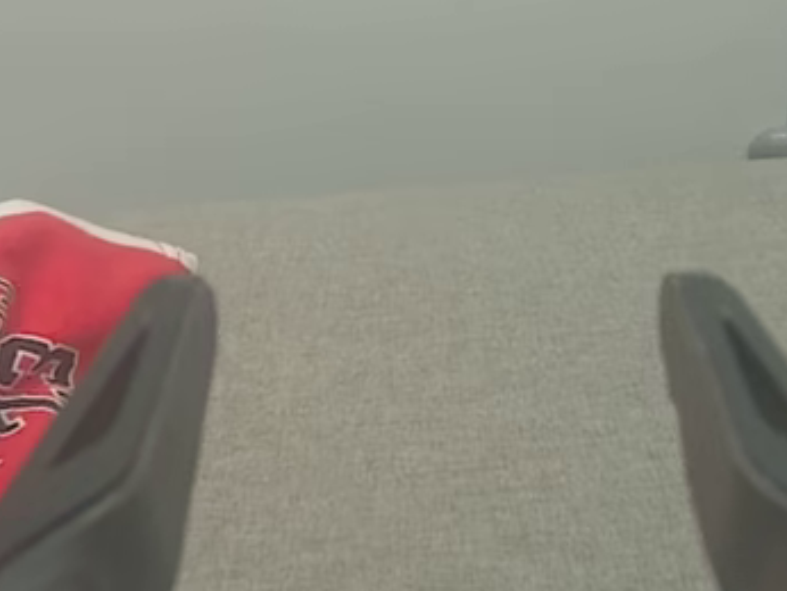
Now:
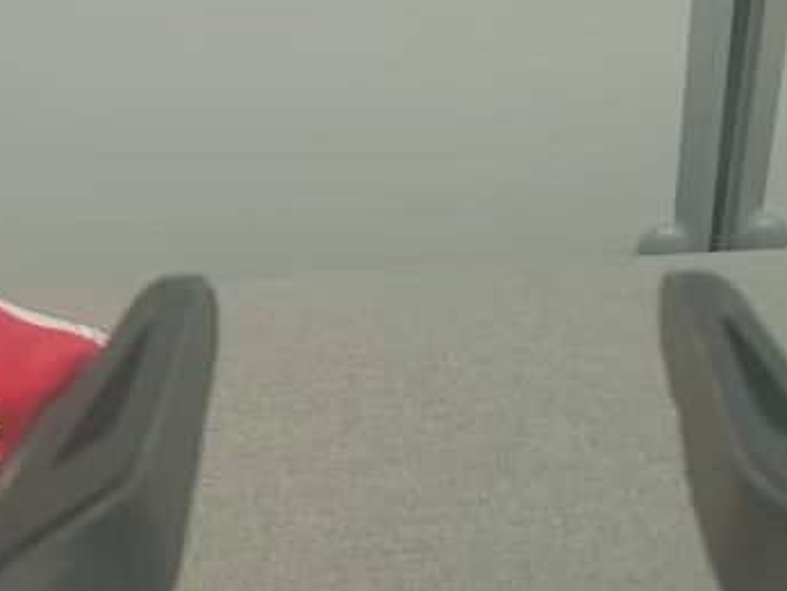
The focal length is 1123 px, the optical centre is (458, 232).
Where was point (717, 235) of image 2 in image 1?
out of view
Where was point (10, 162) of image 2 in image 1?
[88, 79]
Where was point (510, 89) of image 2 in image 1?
out of view
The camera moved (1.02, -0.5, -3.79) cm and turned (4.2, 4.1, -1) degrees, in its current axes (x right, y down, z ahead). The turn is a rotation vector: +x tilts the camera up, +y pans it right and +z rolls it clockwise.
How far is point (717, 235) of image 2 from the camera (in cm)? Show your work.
In image 1: out of view, so can't triangulate
Depth: about 84.8 cm
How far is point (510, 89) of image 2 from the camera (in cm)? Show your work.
In image 1: out of view, so can't triangulate
Depth: about 77.3 cm
